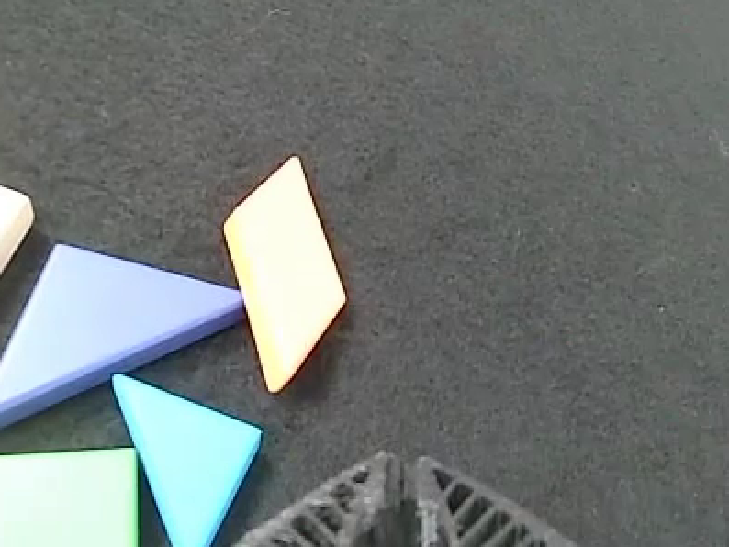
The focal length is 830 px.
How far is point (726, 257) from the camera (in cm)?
26.2
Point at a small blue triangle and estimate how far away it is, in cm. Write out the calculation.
Pixel: (190, 456)
Edges: (147, 479), (260, 437)
Span in the image = √((260 − 147)² + (479 − 437)²) = 121 px
True span ≈ 2.4 cm
Depth = focal length × true span / span in the image = 830 × 2.4 / 121 = 16.5 cm
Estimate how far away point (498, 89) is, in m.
0.27
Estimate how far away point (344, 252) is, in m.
0.22
